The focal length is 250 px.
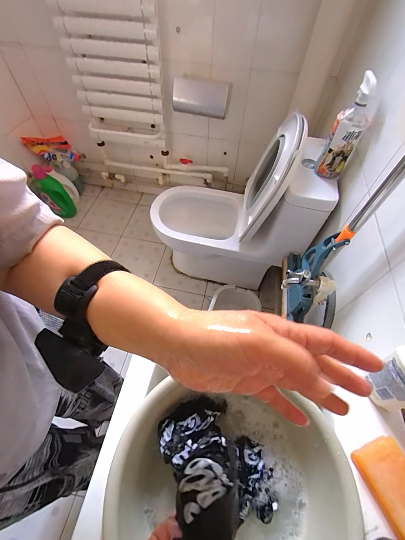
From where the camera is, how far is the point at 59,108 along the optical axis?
4.616 ft

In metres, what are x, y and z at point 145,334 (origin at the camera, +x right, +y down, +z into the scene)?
(-0.042, 0.047, 0.178)

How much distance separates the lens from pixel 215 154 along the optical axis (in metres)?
1.461

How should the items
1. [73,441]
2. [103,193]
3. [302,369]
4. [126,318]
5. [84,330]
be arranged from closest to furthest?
[302,369] < [126,318] < [84,330] < [73,441] < [103,193]

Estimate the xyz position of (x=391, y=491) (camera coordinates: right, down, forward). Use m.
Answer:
(0.248, 0.290, 0.322)

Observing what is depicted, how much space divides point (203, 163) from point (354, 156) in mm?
928

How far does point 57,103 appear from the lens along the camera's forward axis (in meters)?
1.379

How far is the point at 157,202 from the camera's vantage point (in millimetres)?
1158

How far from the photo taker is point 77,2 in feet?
3.480

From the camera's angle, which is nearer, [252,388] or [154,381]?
[252,388]

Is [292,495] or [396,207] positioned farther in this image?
[396,207]

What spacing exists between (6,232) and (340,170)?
86.7 cm

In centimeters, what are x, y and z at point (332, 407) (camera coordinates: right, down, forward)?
(10.7, 11.3, 20.2)

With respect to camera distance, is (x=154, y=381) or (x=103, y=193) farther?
(x=103, y=193)

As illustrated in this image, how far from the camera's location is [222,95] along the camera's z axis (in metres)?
1.016

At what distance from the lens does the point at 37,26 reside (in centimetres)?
109.5

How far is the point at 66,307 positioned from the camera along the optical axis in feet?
0.663

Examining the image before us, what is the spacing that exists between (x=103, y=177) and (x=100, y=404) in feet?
4.986

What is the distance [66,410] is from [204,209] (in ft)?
3.654

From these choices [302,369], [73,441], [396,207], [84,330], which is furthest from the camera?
[73,441]

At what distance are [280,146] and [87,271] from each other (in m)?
0.871

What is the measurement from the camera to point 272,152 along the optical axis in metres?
0.923

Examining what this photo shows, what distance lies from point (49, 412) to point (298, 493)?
1.330 ft
